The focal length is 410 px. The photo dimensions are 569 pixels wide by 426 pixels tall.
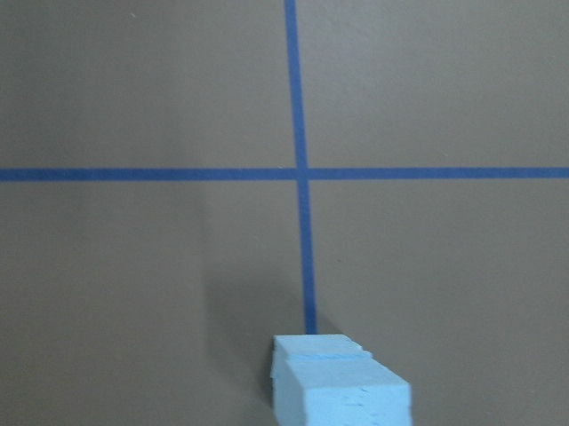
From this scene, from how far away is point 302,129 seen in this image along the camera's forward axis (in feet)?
1.152

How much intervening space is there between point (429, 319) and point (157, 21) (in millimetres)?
340

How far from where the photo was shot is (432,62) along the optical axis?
37.1cm

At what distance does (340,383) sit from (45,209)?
26.0cm

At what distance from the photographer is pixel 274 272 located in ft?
1.105

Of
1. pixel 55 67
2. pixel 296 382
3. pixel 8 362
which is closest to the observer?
pixel 296 382

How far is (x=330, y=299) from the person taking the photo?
339mm

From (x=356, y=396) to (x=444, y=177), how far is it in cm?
21.4

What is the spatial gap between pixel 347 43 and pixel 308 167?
0.389ft

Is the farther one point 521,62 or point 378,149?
point 521,62

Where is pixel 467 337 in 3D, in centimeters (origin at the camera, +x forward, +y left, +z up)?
(34.6, -15.3, -10.3)

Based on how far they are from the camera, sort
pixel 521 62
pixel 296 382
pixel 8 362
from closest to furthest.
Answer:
1. pixel 296 382
2. pixel 8 362
3. pixel 521 62

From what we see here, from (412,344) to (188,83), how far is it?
287 mm

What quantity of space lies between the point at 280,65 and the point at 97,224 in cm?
20.1

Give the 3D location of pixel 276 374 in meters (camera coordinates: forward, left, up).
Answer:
(0.309, 0.006, -0.119)

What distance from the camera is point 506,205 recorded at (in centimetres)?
36.3

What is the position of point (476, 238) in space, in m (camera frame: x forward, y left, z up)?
(0.357, -0.166, -0.020)

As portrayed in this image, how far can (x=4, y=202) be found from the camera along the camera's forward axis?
32.4 centimetres

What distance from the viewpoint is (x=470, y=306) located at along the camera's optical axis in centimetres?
34.9

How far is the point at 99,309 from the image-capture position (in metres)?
0.319

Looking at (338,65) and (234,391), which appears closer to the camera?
(234,391)

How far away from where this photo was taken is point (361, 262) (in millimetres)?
345

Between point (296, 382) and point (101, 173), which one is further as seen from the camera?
point (101, 173)
